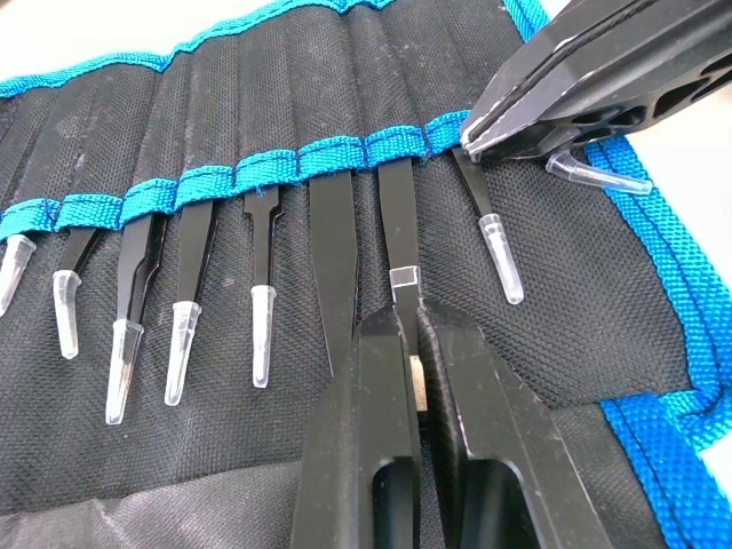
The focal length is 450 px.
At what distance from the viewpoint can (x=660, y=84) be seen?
0.092 metres

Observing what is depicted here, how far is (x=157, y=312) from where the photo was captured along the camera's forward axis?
114 millimetres

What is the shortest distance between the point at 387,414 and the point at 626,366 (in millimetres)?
57

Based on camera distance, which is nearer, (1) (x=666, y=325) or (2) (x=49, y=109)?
(1) (x=666, y=325)

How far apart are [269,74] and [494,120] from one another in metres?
0.081

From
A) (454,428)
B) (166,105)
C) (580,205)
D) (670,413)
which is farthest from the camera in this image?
(166,105)

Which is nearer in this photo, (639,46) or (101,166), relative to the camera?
(639,46)

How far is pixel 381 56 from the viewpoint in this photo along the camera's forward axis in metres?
0.147

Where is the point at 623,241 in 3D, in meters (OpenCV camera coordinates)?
(0.061, -0.007, 0.106)

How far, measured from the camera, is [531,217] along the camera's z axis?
4.41 inches

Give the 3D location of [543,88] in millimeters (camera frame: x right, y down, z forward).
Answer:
(41, -42, 102)

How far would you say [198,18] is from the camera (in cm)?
18.2

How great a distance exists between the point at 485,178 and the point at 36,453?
0.410 feet

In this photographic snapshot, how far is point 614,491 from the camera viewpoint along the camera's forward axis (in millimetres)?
79

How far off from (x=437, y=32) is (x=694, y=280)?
0.111m

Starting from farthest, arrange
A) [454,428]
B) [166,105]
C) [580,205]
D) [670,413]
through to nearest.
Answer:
[166,105] > [580,205] > [670,413] > [454,428]

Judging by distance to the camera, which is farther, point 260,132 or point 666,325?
point 260,132

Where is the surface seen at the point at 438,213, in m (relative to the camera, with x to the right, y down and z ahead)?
(0.019, -0.015, 0.116)

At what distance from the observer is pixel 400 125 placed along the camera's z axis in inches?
5.02

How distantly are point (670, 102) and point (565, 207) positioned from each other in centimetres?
3.2

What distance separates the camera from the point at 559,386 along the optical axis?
0.090 metres

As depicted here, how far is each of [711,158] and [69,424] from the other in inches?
6.71

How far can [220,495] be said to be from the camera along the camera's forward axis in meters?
0.090
